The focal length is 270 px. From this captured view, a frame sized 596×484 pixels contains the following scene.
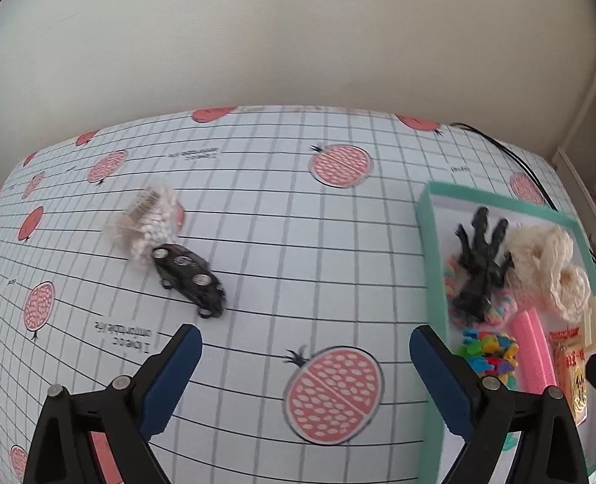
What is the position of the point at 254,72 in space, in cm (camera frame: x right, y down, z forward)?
(-7.2, -27.6, 36.2)

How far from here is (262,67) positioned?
35.4 cm

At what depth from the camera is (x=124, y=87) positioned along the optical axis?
37.3cm

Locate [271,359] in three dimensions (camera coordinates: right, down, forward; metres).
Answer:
(-0.018, 0.079, 0.165)

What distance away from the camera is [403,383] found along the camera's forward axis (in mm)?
150

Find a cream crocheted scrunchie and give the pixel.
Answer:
(543,259)

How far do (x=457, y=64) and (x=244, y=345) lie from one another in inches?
18.26

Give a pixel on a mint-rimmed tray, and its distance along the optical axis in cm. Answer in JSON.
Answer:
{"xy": [428, 259], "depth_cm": 19.0}

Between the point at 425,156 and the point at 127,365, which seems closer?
the point at 127,365

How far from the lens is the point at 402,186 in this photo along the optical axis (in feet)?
0.808

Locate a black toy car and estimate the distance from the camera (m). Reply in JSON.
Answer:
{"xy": [189, 279], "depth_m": 0.165}

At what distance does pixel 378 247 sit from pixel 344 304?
0.058m

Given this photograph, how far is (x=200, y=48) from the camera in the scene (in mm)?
323

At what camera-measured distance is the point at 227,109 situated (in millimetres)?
342

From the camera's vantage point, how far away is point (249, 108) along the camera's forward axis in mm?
339

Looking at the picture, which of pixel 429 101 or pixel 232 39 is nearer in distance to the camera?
pixel 232 39

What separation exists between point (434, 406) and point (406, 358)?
1.63 inches

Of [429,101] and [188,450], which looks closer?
[188,450]

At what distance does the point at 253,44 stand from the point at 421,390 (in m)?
0.468

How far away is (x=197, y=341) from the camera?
0.342ft
